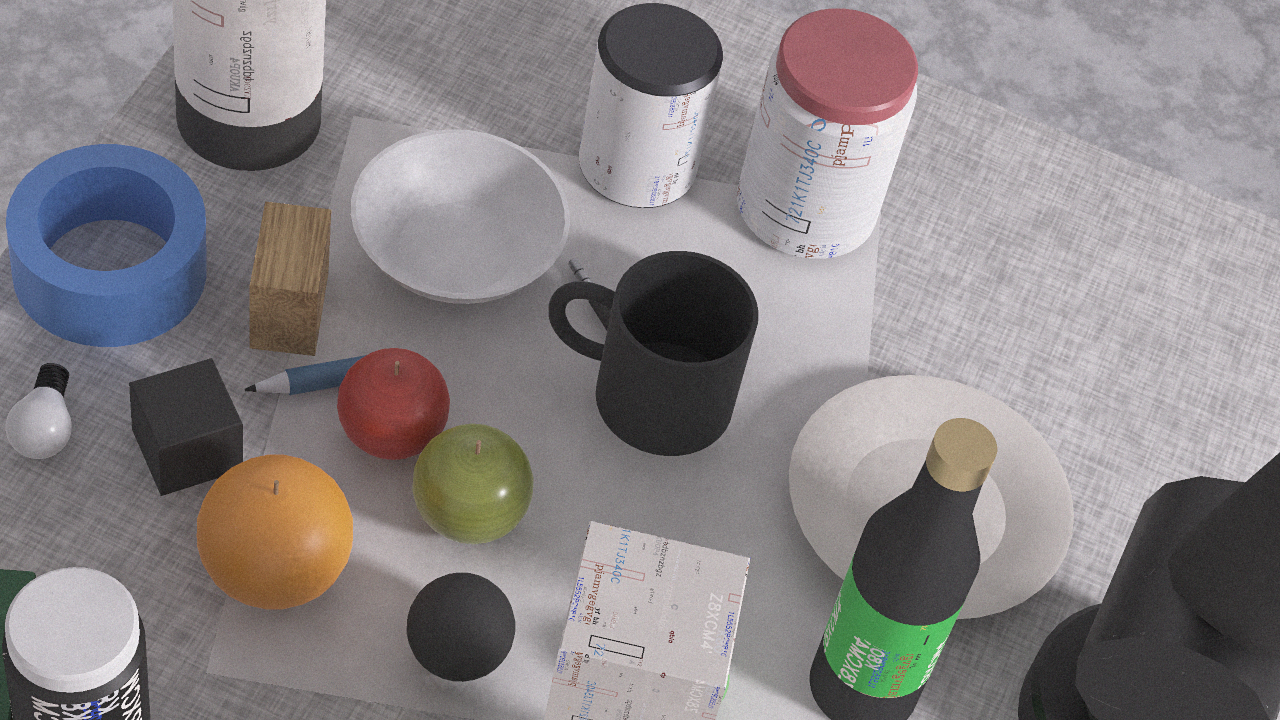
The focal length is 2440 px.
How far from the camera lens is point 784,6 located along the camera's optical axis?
9.116ft

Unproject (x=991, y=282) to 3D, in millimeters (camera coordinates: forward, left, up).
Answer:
(1496, -216, 48)

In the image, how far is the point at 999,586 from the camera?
1.349 metres

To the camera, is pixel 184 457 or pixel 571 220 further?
pixel 571 220

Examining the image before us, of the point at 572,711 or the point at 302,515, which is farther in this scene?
the point at 302,515

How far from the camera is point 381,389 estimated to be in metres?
1.321

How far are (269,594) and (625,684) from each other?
0.865 feet

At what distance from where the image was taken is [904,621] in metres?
1.204

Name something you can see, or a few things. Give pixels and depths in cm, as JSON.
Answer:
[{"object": "ball", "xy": [460, 627], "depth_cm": 124.3}, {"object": "jar", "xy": [75, 649], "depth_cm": 112.6}]

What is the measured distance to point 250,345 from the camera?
1391 millimetres

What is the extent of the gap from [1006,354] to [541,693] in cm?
37.1

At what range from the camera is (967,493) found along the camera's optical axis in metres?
1.140

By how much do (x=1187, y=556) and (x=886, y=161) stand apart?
1.147 ft

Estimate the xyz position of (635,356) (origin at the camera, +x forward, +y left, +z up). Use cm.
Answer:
(132.8, 0.2, 0.2)

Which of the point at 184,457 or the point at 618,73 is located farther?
the point at 618,73

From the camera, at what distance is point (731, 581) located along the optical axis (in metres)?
1.084

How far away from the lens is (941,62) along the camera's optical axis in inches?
108.61

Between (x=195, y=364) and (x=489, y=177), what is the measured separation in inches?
9.37
